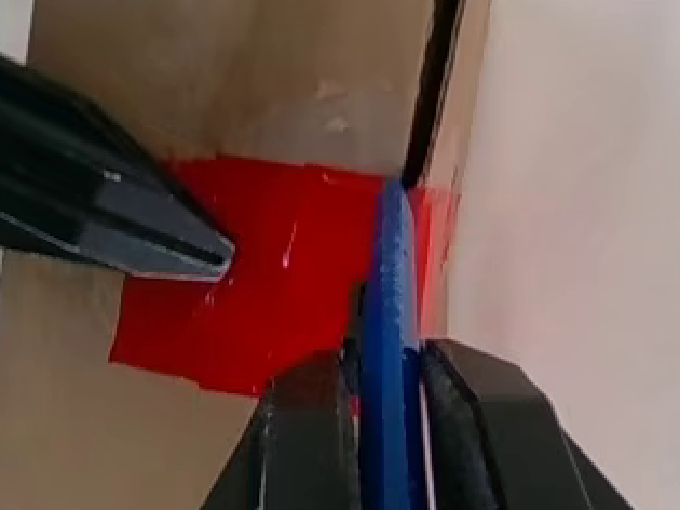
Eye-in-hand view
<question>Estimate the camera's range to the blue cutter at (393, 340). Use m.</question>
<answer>Close to 0.094 m.</answer>
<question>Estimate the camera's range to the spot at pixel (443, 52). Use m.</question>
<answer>Close to 0.163 m.</answer>
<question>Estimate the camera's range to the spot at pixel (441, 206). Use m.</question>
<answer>Close to 0.185 m.</answer>
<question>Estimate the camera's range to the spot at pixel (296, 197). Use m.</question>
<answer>Close to 0.168 m.</answer>
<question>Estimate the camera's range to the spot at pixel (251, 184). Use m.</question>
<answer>Close to 0.170 m.</answer>
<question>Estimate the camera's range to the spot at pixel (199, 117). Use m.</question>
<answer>Close to 0.174 m.</answer>
